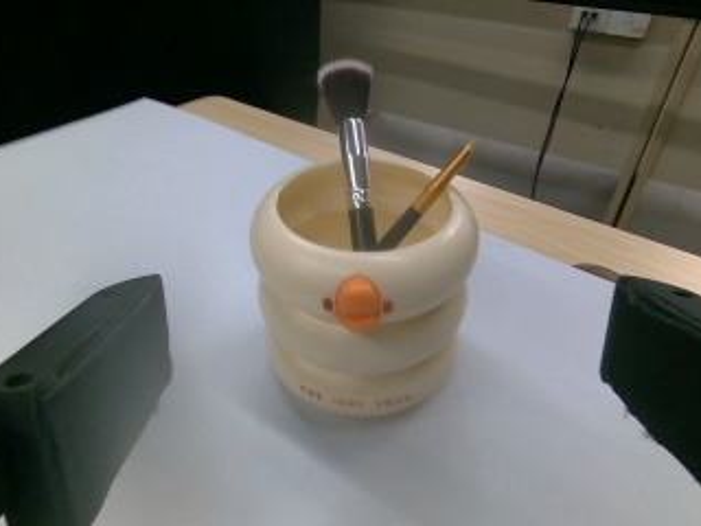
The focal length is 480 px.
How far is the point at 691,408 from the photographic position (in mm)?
72

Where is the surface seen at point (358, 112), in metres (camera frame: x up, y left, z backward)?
(0.074, -0.004, -0.233)

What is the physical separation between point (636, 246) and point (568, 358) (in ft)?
0.56

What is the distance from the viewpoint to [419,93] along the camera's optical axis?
61.52 inches

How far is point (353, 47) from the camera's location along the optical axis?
5.310 ft

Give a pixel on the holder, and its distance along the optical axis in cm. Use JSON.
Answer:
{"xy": [364, 318], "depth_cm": 18.1}

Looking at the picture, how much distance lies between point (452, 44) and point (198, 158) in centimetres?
118.9

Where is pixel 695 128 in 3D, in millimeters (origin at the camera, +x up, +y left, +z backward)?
(332, -850, -1176)

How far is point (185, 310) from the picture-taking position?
0.30 metres

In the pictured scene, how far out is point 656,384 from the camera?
78 mm

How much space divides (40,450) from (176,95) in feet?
4.04

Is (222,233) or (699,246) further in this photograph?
(699,246)

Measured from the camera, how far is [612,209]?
4.666ft

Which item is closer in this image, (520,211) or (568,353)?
(568,353)

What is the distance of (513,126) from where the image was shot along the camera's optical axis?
56.18 inches

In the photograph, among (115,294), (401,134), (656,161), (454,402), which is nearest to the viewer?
(115,294)

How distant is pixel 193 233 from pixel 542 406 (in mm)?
266

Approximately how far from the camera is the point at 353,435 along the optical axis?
0.23m
